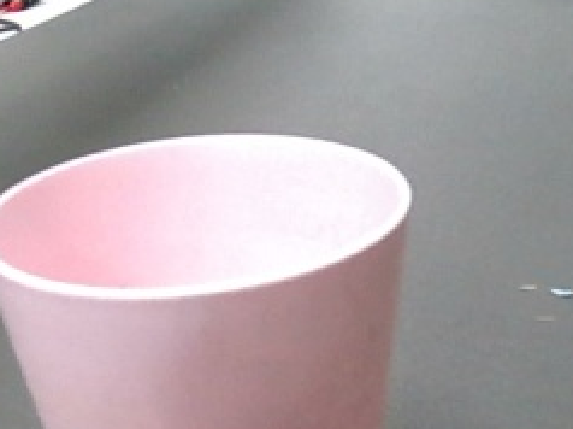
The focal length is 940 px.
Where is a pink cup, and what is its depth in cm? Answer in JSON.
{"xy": [196, 290], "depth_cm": 13.2}
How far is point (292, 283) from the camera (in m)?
0.134
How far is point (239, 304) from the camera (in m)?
0.133
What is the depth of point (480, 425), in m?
0.241
